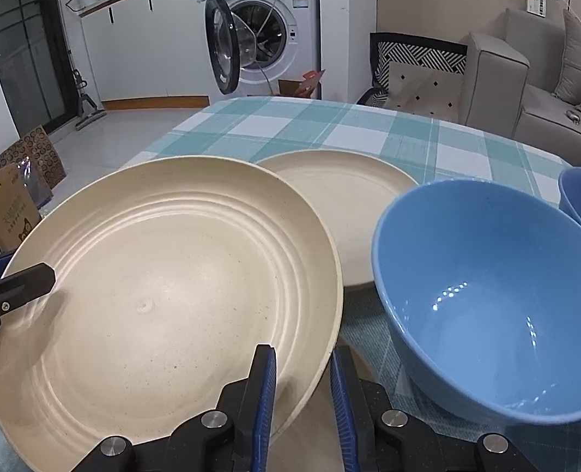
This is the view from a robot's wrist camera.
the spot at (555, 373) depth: 0.15 m
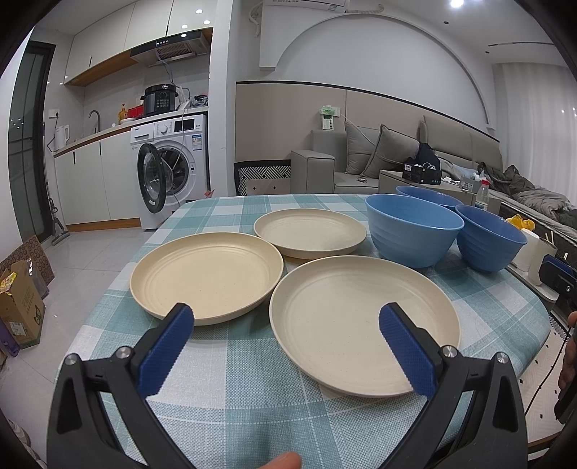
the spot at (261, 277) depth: 0.27 m
